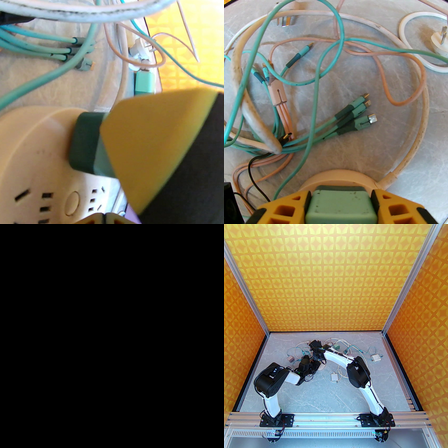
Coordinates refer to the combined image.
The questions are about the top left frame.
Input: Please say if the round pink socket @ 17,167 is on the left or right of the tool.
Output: Left
